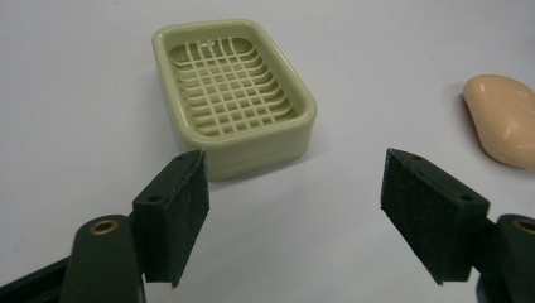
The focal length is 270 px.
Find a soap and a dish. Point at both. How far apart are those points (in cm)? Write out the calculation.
Soap: at (505, 119), depth ~ 19.6 cm
Dish: at (234, 95), depth ~ 18.8 cm
Gap across the image ~ 19.5 cm
Depth gap = 19.6 - 18.8 = 0.8 cm
Distance = sqrt(gap across the image**2 + depth gap**2) = sqrt(19.5**2 + 0.8**2) = 19.5 cm
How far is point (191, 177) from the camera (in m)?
0.082
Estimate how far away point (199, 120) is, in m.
0.171
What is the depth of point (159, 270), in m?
0.069
